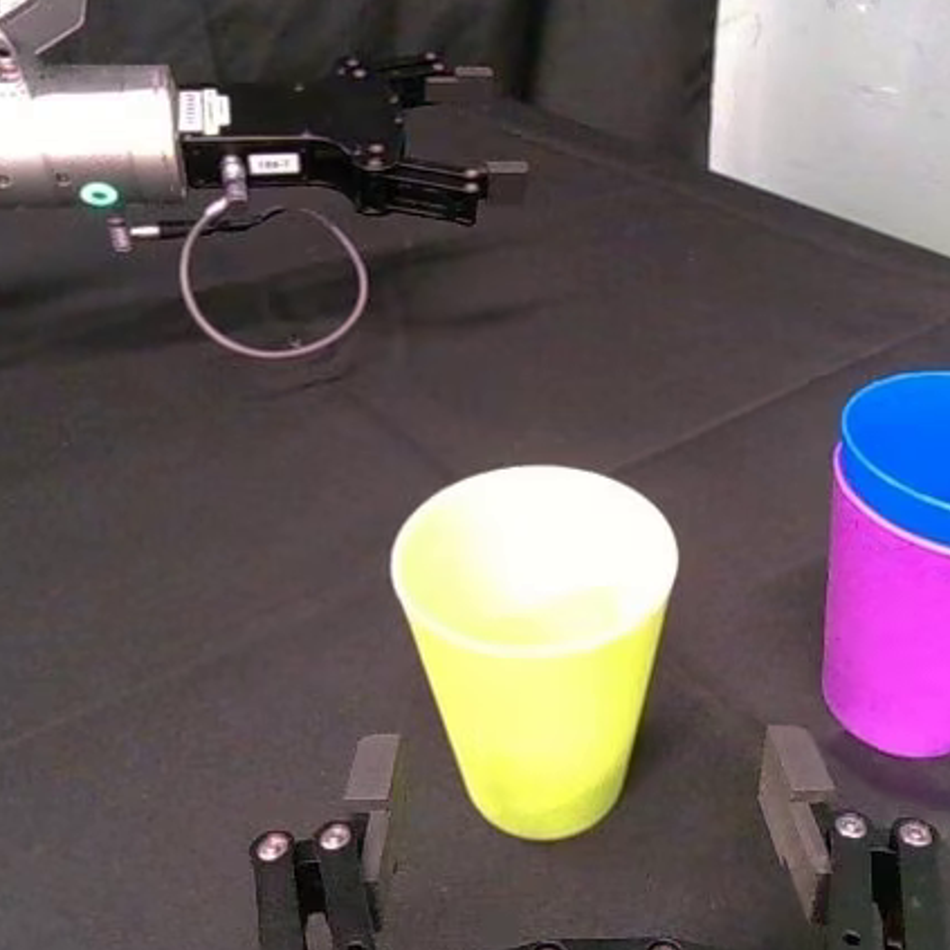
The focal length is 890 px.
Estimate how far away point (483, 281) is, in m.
0.510
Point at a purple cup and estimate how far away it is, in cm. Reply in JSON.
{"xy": [930, 625], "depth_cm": 20.9}
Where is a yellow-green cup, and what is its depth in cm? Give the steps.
Pixel: (531, 573)
Endpoints: (474, 804), (557, 468)
Span in pixels = √((557 - 474)² + (804 - 468)²) = 346 px
Actual span ≈ 9.1 cm
Depth = focal length × actual span / span in pixels = 890 × 9.1 / 346 = 23.4 cm
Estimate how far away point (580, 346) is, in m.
0.443
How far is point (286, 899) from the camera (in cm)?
14.7
